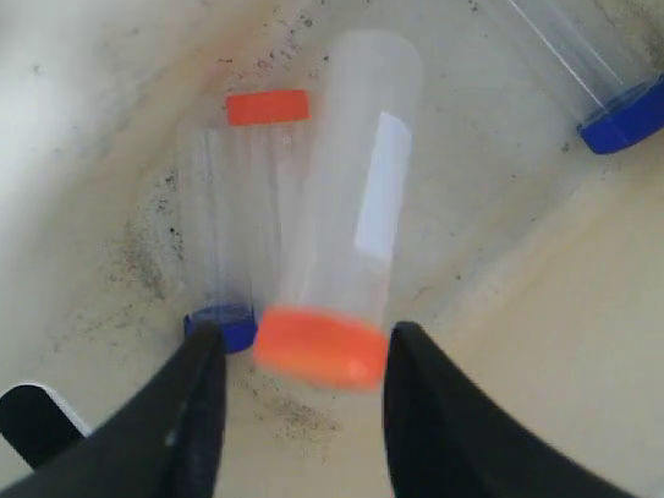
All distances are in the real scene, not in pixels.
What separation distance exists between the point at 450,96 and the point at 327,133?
0.054 metres

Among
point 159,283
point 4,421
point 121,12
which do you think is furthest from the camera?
point 159,283

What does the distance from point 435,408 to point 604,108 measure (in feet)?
0.637

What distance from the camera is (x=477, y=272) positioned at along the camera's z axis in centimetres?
26.8

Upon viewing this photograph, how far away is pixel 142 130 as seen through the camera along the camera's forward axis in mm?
243

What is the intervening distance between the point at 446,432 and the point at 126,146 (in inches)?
7.90

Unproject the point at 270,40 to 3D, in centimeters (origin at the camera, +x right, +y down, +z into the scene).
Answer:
(-2.7, -9.0, 25.6)

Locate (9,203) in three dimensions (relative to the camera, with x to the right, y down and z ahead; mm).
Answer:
(-109, -15, 201)

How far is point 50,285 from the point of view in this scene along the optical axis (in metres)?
0.238

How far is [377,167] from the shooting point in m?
0.249

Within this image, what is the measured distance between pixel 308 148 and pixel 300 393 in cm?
11.9

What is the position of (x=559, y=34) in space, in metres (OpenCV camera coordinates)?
(0.090, -0.084, 0.238)

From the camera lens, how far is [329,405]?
0.974ft

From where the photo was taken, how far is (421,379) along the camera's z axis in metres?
0.096

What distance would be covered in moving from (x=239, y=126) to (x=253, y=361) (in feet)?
0.374

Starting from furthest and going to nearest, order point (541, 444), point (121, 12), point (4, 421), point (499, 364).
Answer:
point (499, 364) → point (4, 421) → point (121, 12) → point (541, 444)

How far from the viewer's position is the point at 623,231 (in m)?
0.235

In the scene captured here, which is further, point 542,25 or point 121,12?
point 542,25

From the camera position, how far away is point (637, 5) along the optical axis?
218 millimetres

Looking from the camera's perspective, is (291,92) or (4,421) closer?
(4,421)

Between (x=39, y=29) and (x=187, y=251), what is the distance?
150 mm

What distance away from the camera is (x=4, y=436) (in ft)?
0.648
